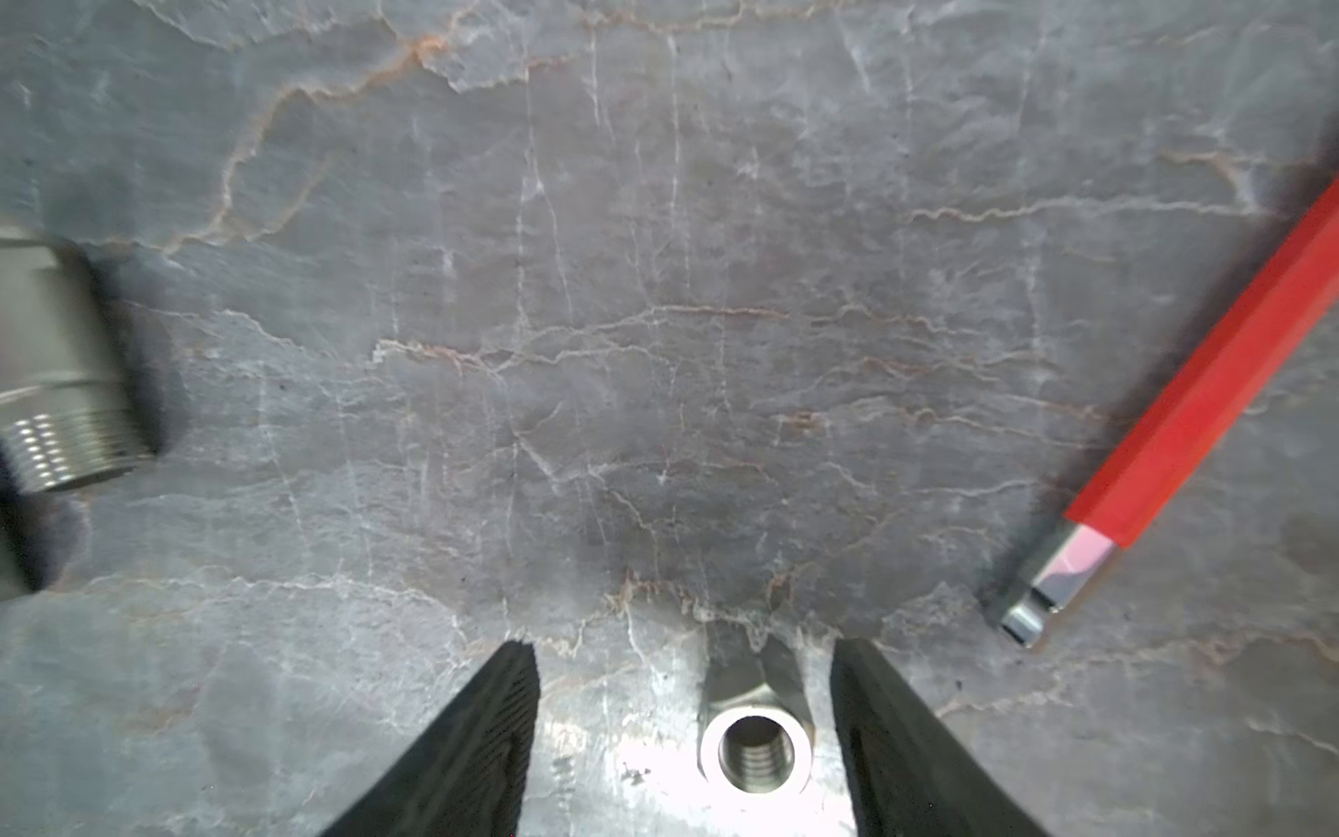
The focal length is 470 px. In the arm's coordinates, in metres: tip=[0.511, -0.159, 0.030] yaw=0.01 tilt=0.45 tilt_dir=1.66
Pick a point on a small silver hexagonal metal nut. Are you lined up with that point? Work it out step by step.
Small silver hexagonal metal nut: at (757, 755)
Spot straight below the gripper: (676, 639)
Gap right in the image ~ 0.018 m
Gap up in the image ~ -0.021 m
Image right, in the arm's axes = (cos(yaw), sin(yaw)) = (cos(0.01), sin(0.01)) = (1.000, 0.010)
Image up, in the arm's axes = (-sin(yaw), cos(yaw)) = (-0.010, 1.000)
Move = gap right * image right + gap up * image up = 0.018 * (1.000, 0.010) + (-0.021) * (-0.010, 1.000) = (0.018, -0.021) m
Target = tip + move = (0.511, -0.159) + (0.018, -0.021) = (0.529, -0.180) m
Length of the move = sqrt(0.018**2 + (-0.021)**2) = 0.028 m
Lined up (within 0.02 m)? 0.028 >= 0.02, so no
